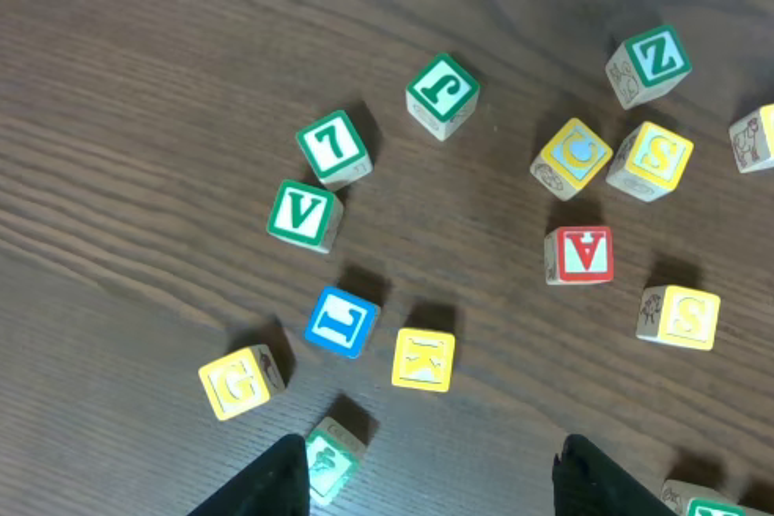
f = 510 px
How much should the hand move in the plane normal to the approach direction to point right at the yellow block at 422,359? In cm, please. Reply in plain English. The in-plane displacement from the gripper axis to the yellow block at 422,359 amounts to 0.3 centimetres to the left and 8.0 centimetres down.
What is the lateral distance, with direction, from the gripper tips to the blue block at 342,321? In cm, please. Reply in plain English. The left-right offset of the blue block at 342,321 with respect to the end effector is 4.5 centimetres to the left.
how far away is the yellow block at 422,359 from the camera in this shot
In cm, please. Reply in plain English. The yellow block at 422,359 appears at a camera distance of 26.6 centimetres.
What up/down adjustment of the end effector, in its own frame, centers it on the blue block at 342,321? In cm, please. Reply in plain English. In the gripper's own frame, the vertical correction needed to align with the blue block at 342,321 is 6.3 centimetres down.
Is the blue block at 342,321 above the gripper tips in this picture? Yes.
